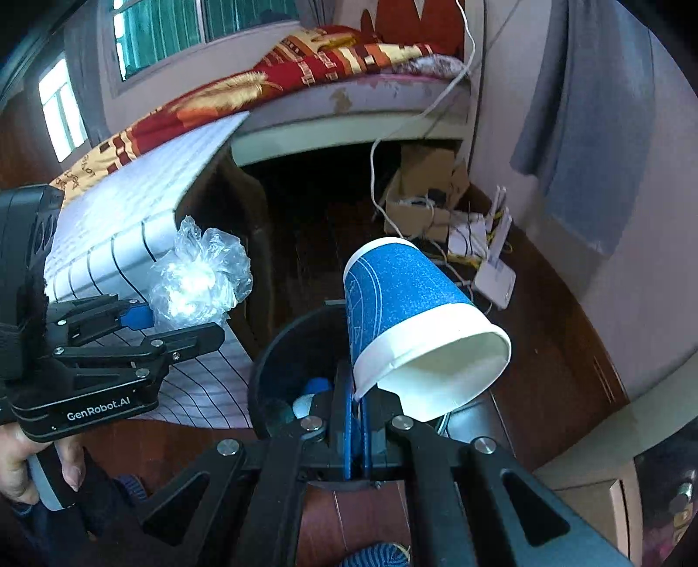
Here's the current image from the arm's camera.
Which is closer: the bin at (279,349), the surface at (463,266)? bin at (279,349)
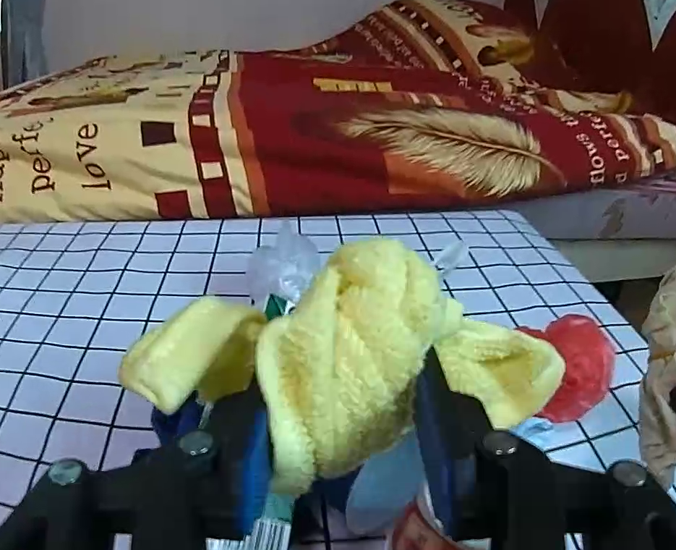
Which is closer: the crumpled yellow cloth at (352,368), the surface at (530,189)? crumpled yellow cloth at (352,368)
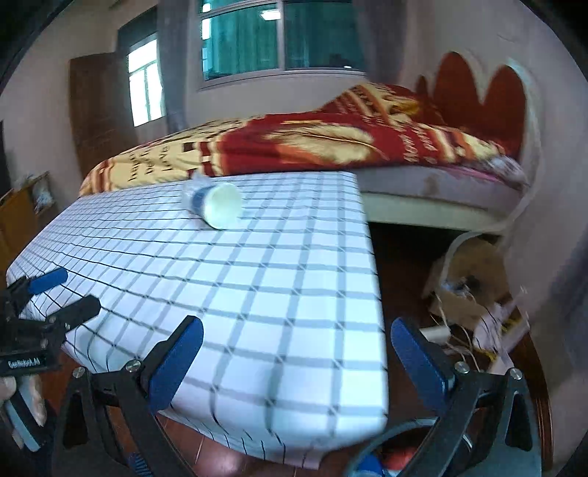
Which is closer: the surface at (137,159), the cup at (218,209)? cup at (218,209)
